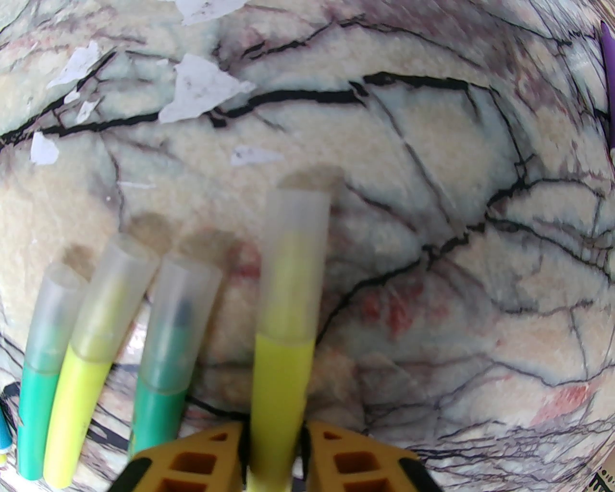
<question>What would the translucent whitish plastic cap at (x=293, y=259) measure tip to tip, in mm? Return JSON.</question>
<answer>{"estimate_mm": 36}</answer>
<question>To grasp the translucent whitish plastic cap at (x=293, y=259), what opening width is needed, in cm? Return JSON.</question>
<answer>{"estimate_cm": 1.5}</answer>
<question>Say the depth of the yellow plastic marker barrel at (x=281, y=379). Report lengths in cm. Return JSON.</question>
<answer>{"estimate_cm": 7.6}</answer>
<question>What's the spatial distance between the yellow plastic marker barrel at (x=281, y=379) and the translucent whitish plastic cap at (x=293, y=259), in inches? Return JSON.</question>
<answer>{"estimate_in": 1.2}</answer>
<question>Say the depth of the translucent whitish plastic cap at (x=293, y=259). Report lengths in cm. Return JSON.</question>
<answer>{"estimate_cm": 7.5}</answer>
